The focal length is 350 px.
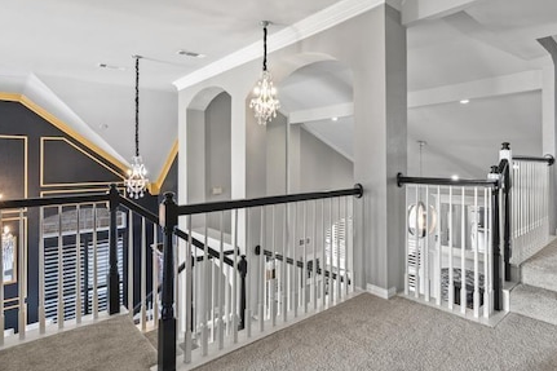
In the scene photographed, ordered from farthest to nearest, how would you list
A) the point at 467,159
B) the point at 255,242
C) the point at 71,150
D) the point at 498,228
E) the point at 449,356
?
the point at 71,150 > the point at 467,159 > the point at 255,242 > the point at 498,228 > the point at 449,356

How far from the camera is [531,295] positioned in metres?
2.63

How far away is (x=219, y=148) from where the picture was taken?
7022 millimetres

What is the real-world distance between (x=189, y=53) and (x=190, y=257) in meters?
3.60

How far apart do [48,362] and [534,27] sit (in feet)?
15.4

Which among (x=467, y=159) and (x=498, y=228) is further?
(x=467, y=159)

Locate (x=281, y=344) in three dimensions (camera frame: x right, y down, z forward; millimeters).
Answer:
(23, 994, 2318)

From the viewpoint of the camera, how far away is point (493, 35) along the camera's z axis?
3559mm

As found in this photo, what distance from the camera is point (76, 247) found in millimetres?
2740

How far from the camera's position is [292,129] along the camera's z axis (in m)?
8.01

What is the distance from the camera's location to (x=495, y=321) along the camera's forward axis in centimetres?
248

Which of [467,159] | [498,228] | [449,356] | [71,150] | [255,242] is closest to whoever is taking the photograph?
[449,356]

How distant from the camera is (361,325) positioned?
253cm

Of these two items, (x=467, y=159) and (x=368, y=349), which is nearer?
(x=368, y=349)

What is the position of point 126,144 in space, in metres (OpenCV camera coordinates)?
(-3.19, -0.90, 7.58)

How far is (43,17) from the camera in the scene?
3641mm

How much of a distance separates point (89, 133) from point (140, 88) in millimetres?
1672

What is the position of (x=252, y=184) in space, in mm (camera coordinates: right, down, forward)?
(-346, -34, 4943)

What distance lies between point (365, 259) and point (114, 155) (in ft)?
22.3

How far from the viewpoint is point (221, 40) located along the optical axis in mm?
4307

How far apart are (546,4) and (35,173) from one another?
349 inches

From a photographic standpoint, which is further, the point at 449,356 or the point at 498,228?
the point at 498,228

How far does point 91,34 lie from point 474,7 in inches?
159
